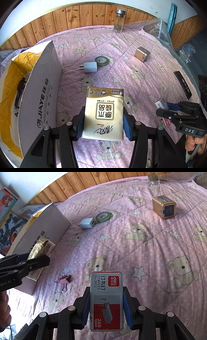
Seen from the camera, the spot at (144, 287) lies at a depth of fifteen centimetres.
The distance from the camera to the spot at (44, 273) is twenty-seven centimetres.
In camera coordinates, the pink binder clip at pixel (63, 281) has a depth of twenty-one centimetres.
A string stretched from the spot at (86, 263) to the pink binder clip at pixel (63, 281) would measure seven centimetres.
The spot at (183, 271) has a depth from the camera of thirteen centimetres.
